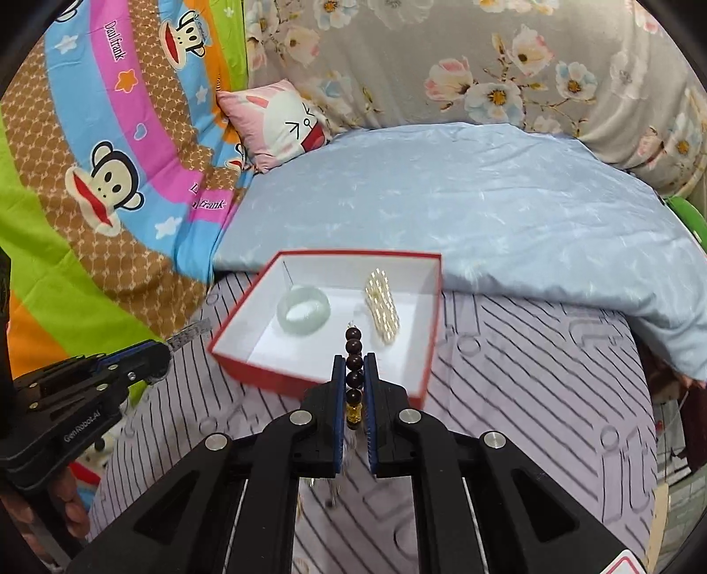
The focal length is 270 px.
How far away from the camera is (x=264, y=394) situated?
0.286 m

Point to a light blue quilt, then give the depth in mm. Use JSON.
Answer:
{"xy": [464, 212], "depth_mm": 424}

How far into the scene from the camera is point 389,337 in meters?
0.304

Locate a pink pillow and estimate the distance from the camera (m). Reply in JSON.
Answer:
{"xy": [283, 124], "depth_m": 0.774}

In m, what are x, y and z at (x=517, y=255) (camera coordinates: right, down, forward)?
(0.223, -0.057, 0.326)

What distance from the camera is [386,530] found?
0.548 ft

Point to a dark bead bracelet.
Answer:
[354, 349]

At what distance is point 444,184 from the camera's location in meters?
0.519

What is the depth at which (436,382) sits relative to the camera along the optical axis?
263 mm

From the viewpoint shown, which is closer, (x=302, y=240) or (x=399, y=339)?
(x=399, y=339)

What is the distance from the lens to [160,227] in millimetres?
456

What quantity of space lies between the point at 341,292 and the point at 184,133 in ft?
2.079

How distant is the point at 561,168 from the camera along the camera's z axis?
54.3cm

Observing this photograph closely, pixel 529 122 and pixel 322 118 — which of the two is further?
pixel 322 118

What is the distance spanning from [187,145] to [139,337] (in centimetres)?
52.3

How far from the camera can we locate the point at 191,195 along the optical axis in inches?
20.50

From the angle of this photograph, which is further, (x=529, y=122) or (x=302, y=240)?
(x=529, y=122)

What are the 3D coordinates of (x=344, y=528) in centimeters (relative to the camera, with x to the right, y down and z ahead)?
(-0.9, 19.9, 17.3)

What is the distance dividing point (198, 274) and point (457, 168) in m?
0.621

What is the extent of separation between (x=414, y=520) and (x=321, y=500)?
0.084 metres
